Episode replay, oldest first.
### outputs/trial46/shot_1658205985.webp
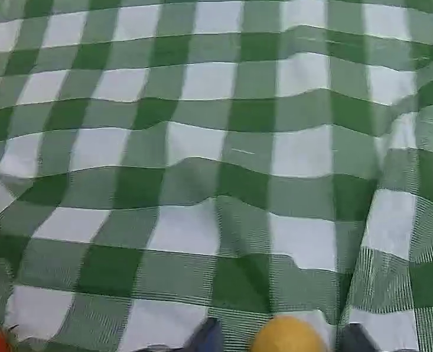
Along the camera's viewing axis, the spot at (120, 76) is 29.4 cm out.
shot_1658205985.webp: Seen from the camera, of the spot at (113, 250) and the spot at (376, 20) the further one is the spot at (376, 20).
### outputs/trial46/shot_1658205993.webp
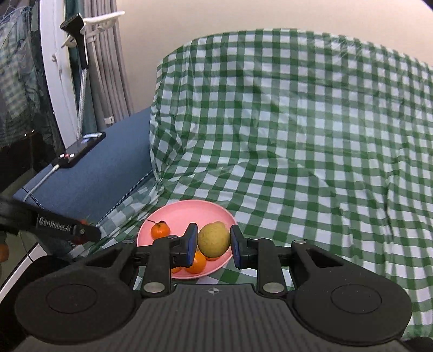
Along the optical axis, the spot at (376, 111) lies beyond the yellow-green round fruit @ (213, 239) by 36.3 cm.
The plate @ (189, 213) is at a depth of 44.1 cm.
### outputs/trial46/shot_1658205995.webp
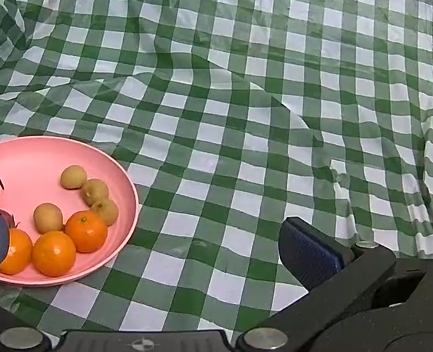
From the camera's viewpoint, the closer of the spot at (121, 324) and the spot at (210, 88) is the spot at (121, 324).
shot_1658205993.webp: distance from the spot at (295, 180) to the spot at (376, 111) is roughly 40.1 cm
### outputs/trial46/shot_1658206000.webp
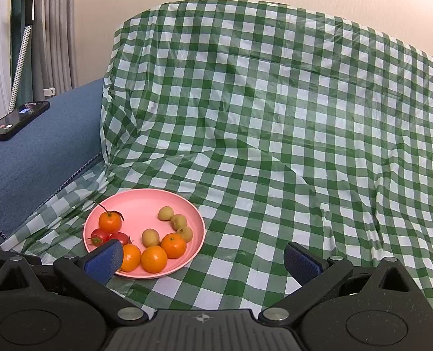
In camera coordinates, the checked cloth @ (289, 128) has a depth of 64.7 cm.
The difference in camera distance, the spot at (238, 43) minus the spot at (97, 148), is 12.3 cm.
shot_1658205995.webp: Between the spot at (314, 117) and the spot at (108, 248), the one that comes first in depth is the spot at (108, 248).
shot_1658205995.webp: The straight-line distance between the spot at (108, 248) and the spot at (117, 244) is 0.9 cm.
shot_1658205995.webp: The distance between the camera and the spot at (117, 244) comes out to 35.8 cm.
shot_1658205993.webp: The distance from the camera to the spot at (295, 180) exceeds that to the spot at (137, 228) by 10.6 cm.
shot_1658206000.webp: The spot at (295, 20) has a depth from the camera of 60.1 cm.
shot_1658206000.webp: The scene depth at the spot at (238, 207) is 48.1 cm.
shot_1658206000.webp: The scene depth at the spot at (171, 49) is 66.4 cm.
